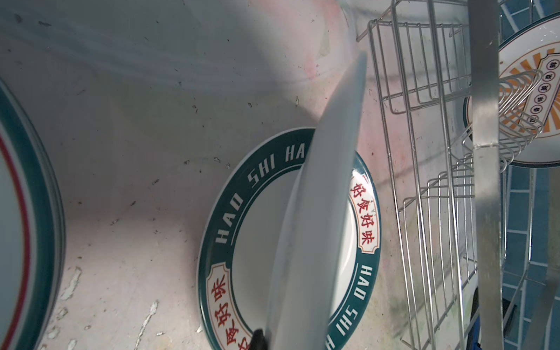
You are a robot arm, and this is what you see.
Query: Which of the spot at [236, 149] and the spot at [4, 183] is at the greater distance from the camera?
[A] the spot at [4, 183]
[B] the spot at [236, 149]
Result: [B] the spot at [236, 149]
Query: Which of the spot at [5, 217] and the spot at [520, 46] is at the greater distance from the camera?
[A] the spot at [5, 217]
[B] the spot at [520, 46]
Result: [B] the spot at [520, 46]
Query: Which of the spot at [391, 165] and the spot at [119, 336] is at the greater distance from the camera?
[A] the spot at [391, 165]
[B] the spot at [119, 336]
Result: [A] the spot at [391, 165]
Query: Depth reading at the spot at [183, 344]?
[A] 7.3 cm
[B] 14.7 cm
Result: [B] 14.7 cm
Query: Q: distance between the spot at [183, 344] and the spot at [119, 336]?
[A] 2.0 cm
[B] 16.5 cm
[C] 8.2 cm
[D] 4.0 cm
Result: [D] 4.0 cm
